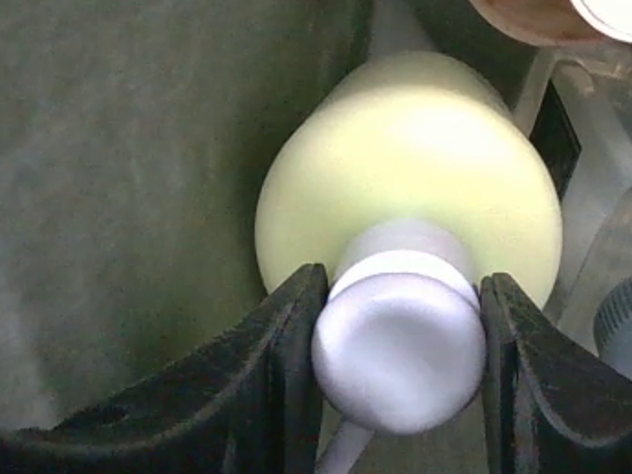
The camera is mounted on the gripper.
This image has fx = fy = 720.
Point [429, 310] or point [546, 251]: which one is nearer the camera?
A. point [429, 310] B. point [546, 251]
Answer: A
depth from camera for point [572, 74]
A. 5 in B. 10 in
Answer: B
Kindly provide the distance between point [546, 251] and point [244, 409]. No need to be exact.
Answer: 4 in
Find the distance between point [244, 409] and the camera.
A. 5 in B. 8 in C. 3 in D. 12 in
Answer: C
